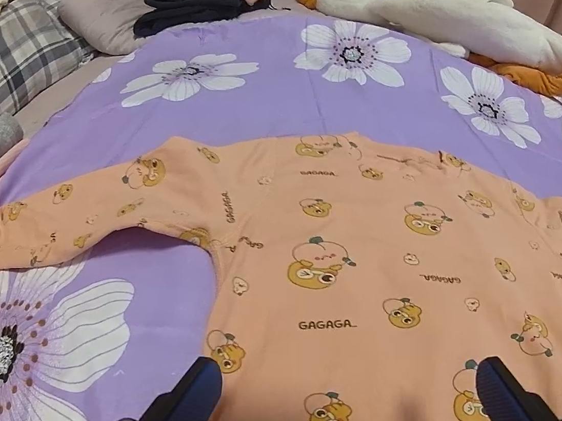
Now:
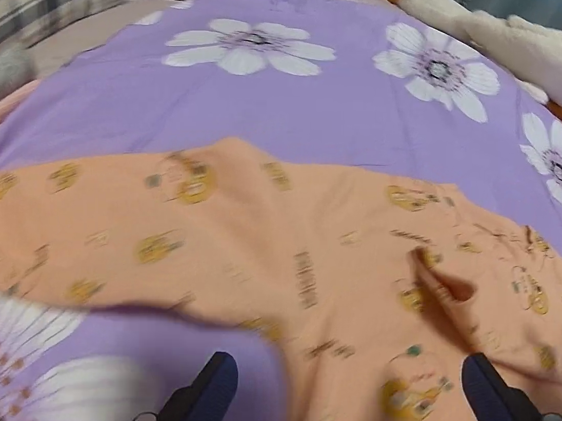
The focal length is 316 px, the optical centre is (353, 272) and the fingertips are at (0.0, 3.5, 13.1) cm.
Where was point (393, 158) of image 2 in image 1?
[305, 127]
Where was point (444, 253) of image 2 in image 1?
[348, 179]
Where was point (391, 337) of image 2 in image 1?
[295, 233]
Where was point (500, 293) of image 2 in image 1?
[406, 199]
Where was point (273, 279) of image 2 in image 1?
[205, 212]
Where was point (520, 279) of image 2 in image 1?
[430, 188]
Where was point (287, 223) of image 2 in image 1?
[215, 179]
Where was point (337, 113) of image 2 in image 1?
[258, 108]
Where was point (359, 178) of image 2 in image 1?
[271, 143]
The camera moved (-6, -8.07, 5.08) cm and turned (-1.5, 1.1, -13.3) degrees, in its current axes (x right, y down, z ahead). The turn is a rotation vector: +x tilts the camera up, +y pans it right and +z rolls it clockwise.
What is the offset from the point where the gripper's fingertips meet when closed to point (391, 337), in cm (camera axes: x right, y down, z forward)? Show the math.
Match in image 1: (295, 233)
Lens distortion: small
Without the rotation = (295, 233) rotated by (1.5, -1.1, 13.3) degrees = (300, 211)
Parallax in y = 211 - 337 = -126 px
Pixels from centre = 211 - 272 = -61 px
Depth = (focal length * move down - pixels from centre * move ahead) / parallax = (316 * (-8.07) - (-61) * 5.08) / (-126) = (-2550.12 - (-309.88)) / (-126) = -2240.24 / (-126) = 17.8 cm
Right of the camera = (x - centre x) * depth / focal length = (391 - 353) * 17.8 / 316 = 2.1 cm
Down from the camera = (y - centre y) * depth / focal length = (337 - 272) * 17.8 / 316 = 3.7 cm
Offset = (right, down, depth) - fingertips = (2.1, 3.7, 17.8) - (0.0, 3.5, 13.1) = (2.1, 0.2, 4.7) cm
If I closed now, would that point be between the fingertips? no
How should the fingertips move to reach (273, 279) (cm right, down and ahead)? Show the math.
Match in image 1: (205, 212)
Lens distortion: too large to triangulate
Estimated depth ~ 16.5 cm
Right of the camera = (x - centre x) * depth / focal length = (273 - 353) * 16.5 / 316 = -4.2 cm
Down from the camera = (y - centre y) * depth / focal length = (279 - 272) * 16.5 / 316 = 0.4 cm
Offset = (right, down, depth) - fingertips = (-4.2, 0.4, 16.5) - (0.0, 3.5, 13.1) = (-4.2, -3.1, 3.4) cm
If I closed now, would that point be between the fingertips? no
